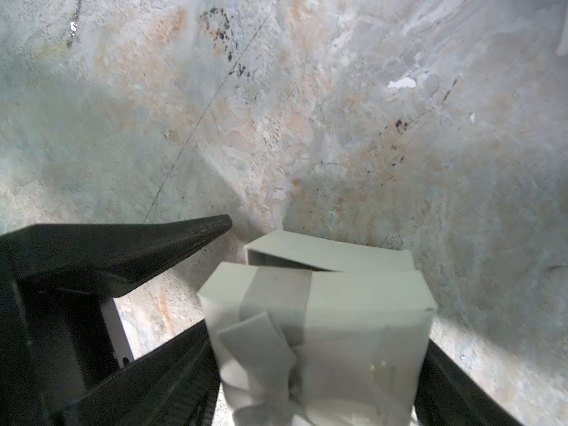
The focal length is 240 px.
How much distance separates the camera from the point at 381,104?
About 11 cm
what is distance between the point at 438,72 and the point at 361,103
About 3 cm
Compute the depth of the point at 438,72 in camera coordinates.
About 9 cm
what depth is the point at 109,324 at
About 14 cm
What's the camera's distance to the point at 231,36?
About 14 cm
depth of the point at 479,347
About 10 cm
